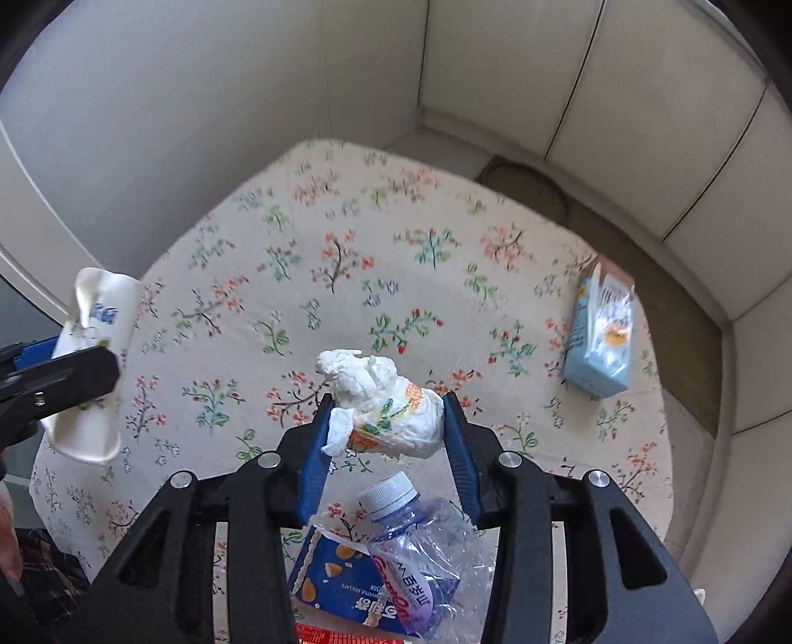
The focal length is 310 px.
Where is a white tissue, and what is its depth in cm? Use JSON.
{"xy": [386, 414], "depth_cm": 10.1}
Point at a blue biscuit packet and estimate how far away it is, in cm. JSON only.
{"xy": [334, 575], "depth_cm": 14.2}
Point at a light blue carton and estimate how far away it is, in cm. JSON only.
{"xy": [600, 338], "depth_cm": 19.8}
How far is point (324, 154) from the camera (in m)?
0.325
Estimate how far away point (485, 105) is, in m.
0.611
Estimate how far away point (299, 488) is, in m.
0.069
